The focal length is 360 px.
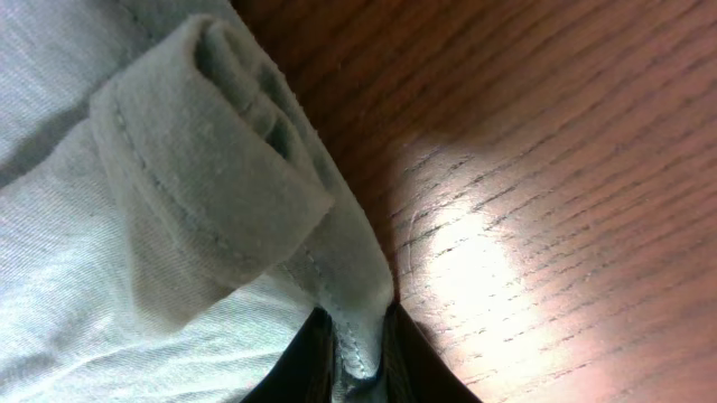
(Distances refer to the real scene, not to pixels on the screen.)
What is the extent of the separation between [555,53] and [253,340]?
0.092m

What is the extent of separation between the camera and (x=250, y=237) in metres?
0.072

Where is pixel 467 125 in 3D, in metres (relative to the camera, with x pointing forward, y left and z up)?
(0.068, -0.021, 0.014)

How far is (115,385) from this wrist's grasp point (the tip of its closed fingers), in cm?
7.5

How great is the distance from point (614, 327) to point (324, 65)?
97 mm

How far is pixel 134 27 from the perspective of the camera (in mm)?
62

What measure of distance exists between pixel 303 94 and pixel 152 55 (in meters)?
0.026

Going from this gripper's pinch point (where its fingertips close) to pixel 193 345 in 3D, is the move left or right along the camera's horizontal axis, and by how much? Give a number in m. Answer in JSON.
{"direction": "left", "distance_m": 0.043}

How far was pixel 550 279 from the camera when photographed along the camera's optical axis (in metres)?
0.086

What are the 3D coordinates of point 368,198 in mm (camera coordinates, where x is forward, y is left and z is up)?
(77, -3, 0)

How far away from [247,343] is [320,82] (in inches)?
2.71

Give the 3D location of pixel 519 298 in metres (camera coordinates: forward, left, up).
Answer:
(0.090, -0.041, -0.024)

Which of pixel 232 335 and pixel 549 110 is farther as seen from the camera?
pixel 232 335

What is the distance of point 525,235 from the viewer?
80 millimetres

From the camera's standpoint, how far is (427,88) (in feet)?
0.214

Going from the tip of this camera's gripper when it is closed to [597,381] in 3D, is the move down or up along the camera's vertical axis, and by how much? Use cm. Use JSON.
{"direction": "down", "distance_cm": 1.8}

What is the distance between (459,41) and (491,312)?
66 mm

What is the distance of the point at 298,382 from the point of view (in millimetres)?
59

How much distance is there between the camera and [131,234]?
76mm

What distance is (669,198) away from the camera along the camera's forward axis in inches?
2.93

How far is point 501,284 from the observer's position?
0.288 ft

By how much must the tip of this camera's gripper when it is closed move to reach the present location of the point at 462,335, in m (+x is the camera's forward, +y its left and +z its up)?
(0.002, -0.029, -0.001)

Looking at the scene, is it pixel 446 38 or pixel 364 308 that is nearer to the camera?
pixel 446 38

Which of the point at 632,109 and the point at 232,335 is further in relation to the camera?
the point at 232,335

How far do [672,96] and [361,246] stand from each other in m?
0.064
